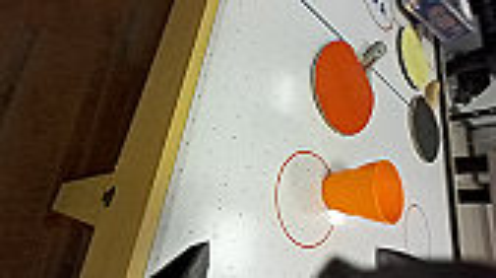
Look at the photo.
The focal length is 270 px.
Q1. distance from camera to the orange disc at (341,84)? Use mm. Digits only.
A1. 438

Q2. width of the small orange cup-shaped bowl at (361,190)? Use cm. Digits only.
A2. 5.6

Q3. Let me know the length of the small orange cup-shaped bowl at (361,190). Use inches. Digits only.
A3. 4.1

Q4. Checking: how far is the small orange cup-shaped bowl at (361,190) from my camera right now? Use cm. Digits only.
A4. 31.9

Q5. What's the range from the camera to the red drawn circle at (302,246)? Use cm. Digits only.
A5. 33.5

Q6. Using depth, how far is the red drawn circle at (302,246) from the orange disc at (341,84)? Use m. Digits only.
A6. 0.261

